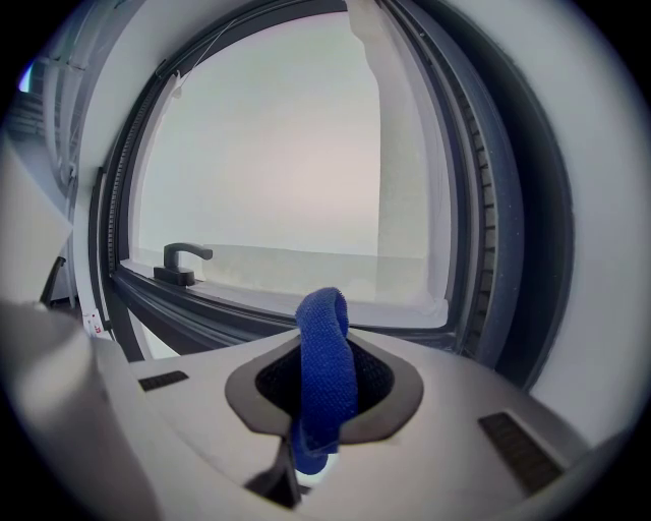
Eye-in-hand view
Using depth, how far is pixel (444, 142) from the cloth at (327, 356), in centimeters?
18.6

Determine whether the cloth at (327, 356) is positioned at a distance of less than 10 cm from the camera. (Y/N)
Y

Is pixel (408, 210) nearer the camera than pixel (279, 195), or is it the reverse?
pixel (408, 210)

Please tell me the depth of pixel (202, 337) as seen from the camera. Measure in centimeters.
11.9

